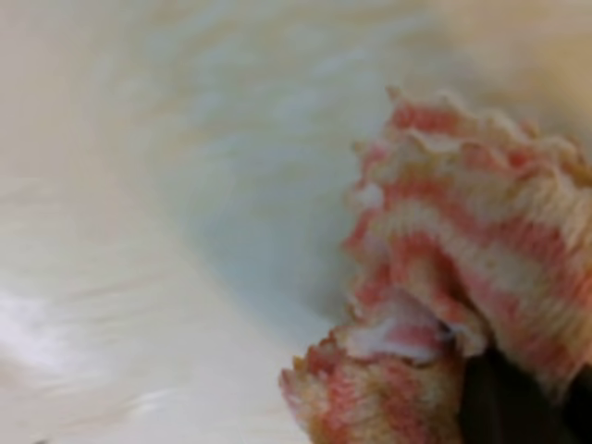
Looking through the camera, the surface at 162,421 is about 17.8 cm away.
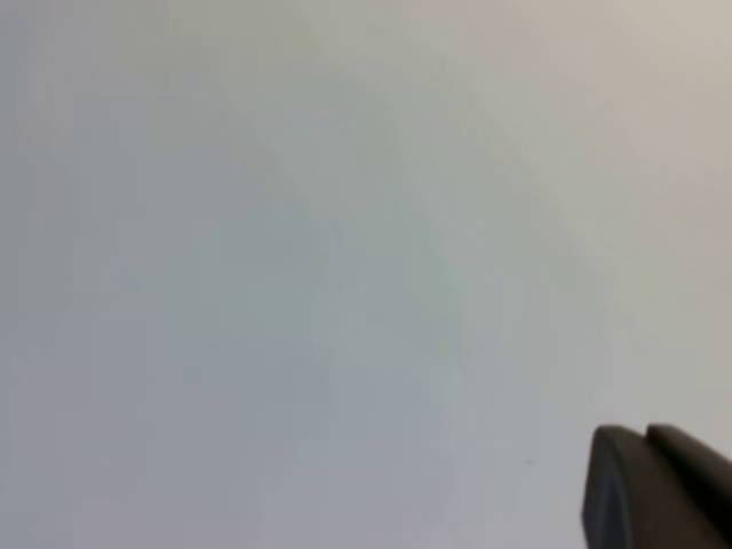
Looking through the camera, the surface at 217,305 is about 54.0 cm away.
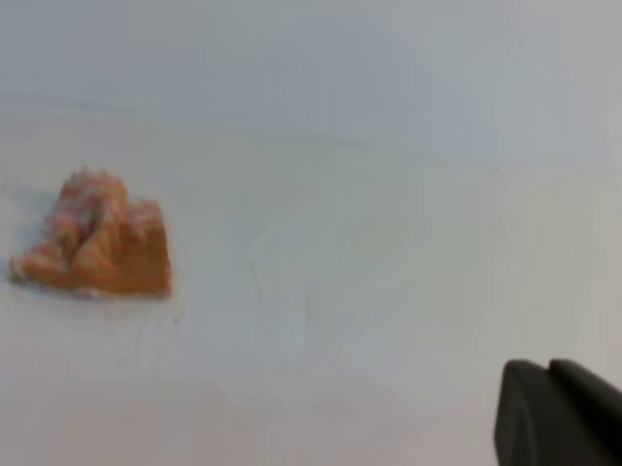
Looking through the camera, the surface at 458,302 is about 41.5 cm away.
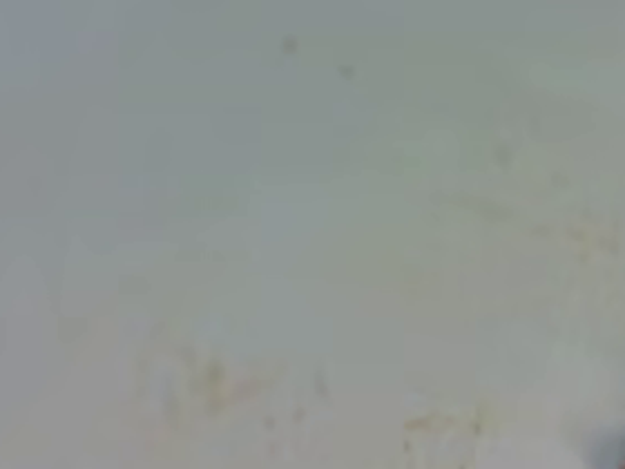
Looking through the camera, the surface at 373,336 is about 54.0 cm away.
